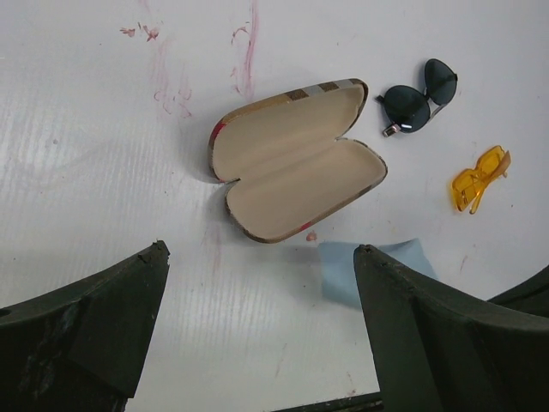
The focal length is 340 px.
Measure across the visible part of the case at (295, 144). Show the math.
Physical size ≈ 9.9 cm
Edges: (276, 95), (324, 217)
Size in the image = √((324 - 276)² + (217 - 95)²) = 131 px
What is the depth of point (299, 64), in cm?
31.0
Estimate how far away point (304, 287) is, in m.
0.312
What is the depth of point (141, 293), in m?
0.121
